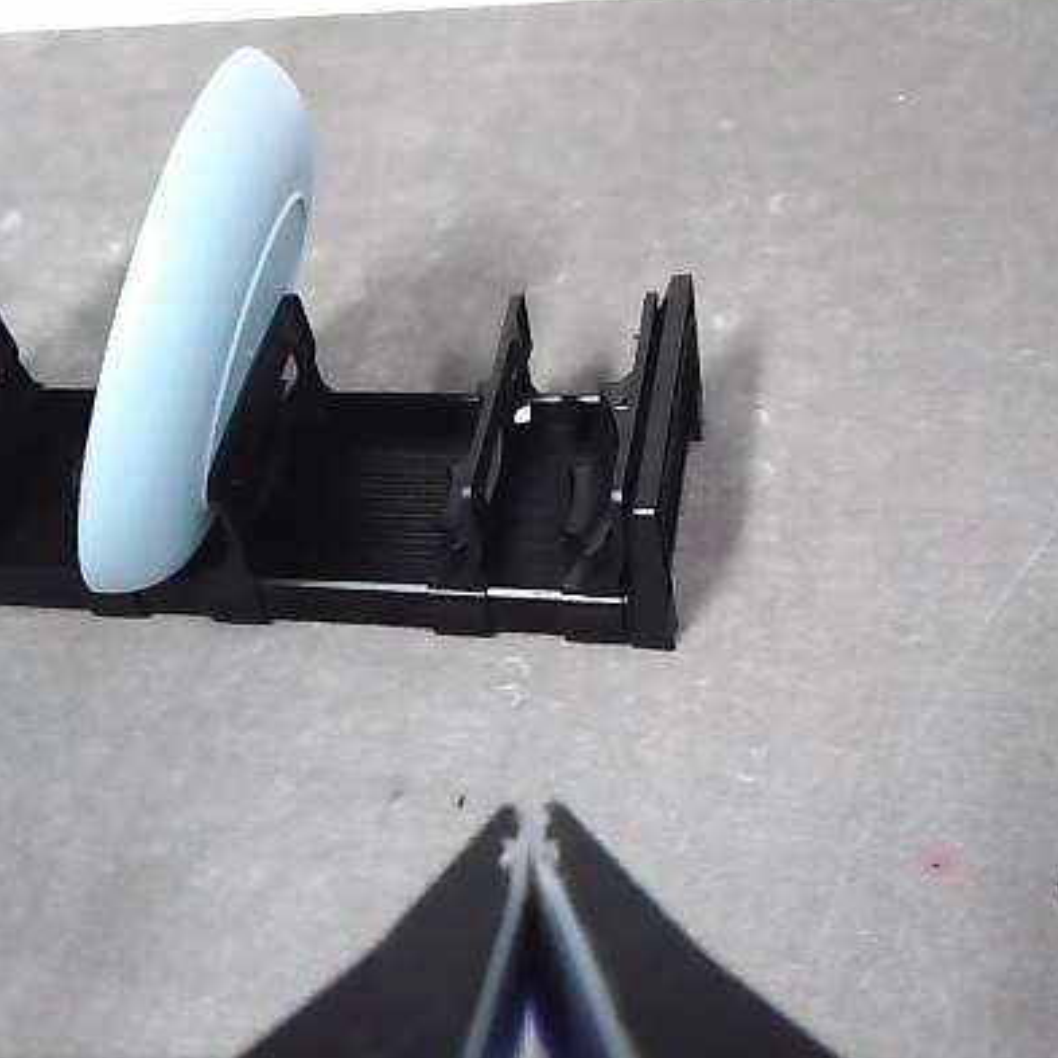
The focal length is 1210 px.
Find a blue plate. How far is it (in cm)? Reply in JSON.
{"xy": [222, 240], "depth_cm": 35.8}
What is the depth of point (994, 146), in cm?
58.8
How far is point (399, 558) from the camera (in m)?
0.481
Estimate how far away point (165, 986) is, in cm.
40.6
